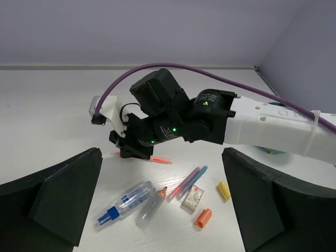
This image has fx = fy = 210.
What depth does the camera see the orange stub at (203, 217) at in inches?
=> 17.3
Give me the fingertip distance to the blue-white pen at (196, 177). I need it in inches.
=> 14.8
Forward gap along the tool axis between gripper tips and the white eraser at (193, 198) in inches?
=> 3.4
